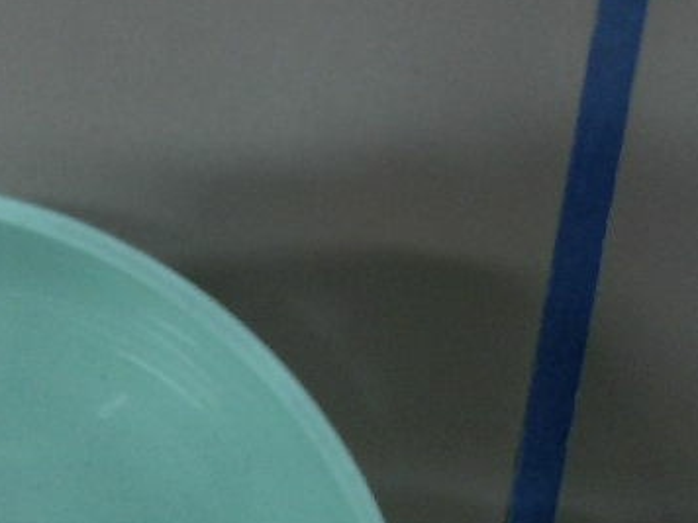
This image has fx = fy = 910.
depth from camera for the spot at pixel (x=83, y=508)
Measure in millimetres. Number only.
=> 176
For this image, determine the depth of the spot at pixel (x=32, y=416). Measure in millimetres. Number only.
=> 174
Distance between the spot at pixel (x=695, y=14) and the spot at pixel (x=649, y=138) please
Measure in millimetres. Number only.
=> 25
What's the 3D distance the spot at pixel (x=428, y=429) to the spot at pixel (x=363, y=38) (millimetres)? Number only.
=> 81
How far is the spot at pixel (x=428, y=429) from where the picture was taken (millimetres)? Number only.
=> 188
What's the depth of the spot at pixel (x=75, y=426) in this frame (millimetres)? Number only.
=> 175
